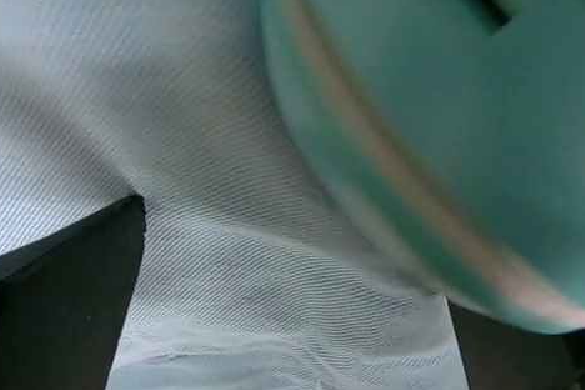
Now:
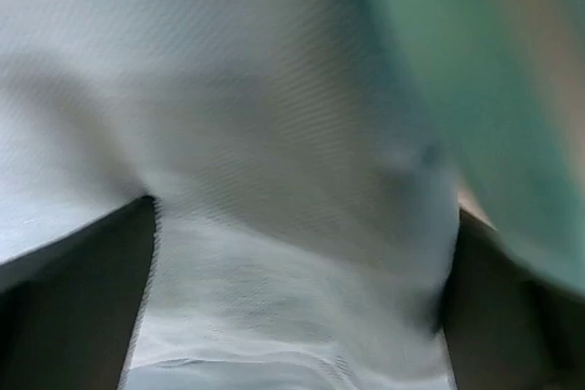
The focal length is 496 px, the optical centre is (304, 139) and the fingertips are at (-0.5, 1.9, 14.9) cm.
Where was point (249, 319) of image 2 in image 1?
[229, 312]
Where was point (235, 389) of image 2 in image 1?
[221, 380]
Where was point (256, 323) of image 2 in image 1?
[236, 315]
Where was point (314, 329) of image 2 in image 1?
[290, 318]
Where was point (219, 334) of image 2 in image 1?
[197, 329]
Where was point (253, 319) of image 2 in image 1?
[233, 312]
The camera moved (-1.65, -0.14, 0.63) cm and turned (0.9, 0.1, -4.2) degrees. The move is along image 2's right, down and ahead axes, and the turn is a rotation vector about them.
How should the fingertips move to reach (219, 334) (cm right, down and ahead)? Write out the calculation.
Same point in image 1: (197, 329)
Lens distortion: small
Corrected for the turn = (197, 329) rotated by (-0.9, -0.1, 4.2) degrees = (181, 330)
Shift in x = 181 - 219 = -38 px
Pixels from centre = 181 - 304 = -123 px
Depth = (focal length * move right - pixels from centre * move ahead) / shift = (496 * (-1.65) - (-123) * 0.63) / (-38) = (-818.4 - (-77.49)) / (-38) = -740.91 / (-38) = 19.5 cm
Right of the camera = (x - centre x) * depth / focal length = (219 - 304) * 19.5 / 496 = -3.3 cm
Down from the camera = (y - centre y) * depth / focal length = (334 - 139) * 19.5 / 496 = 7.7 cm
From the fingertips = (right, down, depth) - fingertips = (-3.3, 7.7, 19.5) - (-0.5, 1.9, 14.9) = (-2.8, 5.8, 4.6) cm
Would the fingertips close on that exact spot? no
